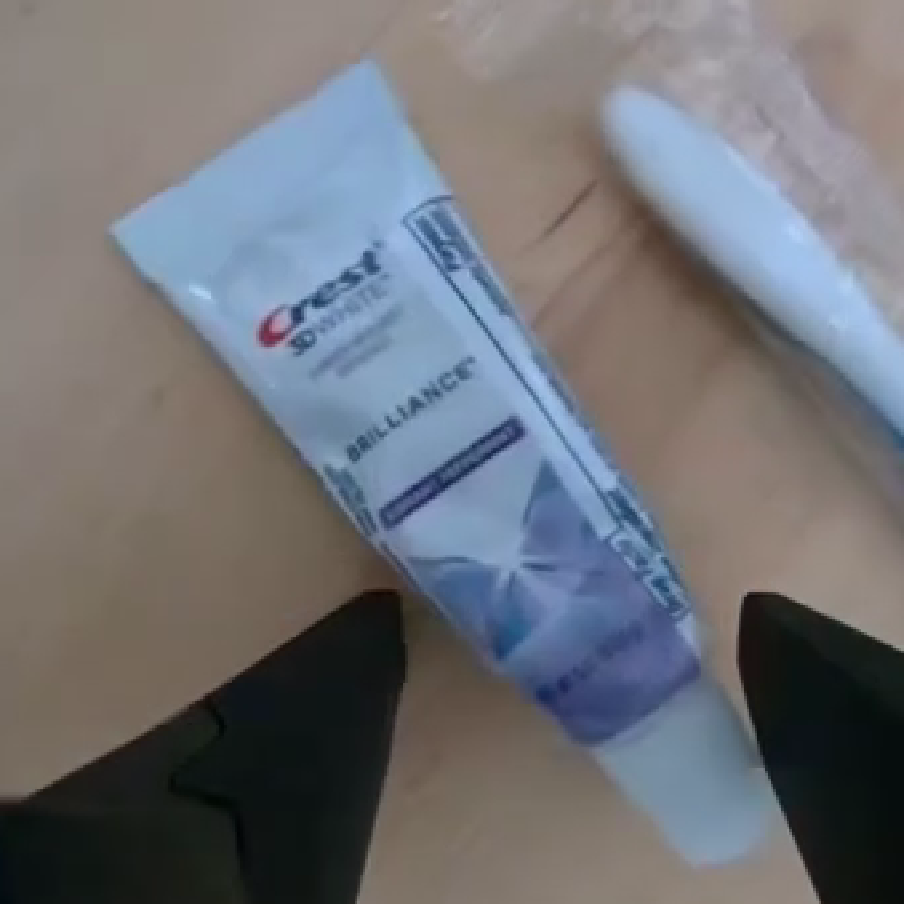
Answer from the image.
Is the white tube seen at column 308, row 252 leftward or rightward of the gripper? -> left
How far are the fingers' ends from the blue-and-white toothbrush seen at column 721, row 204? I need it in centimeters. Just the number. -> 5.7
